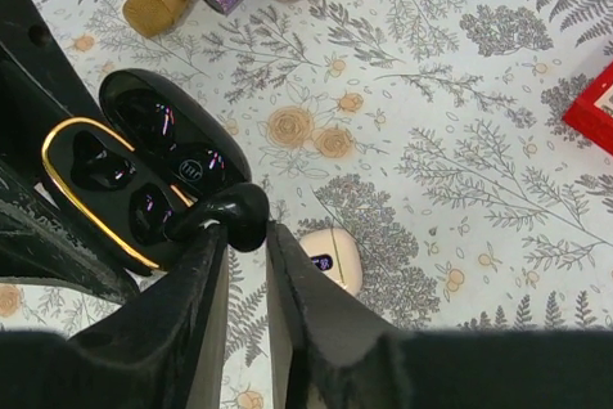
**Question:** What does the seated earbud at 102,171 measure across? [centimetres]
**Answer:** Around 1.7 cm, I'd say.

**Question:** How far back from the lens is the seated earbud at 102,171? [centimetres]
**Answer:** 15.5 cm.

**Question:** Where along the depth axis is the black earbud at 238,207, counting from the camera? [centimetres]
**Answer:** Roughly 14.8 cm from the viewpoint.

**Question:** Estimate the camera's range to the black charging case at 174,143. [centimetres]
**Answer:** Looks like 15.8 cm.

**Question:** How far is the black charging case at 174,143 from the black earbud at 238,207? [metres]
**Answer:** It comes to 0.028 m.

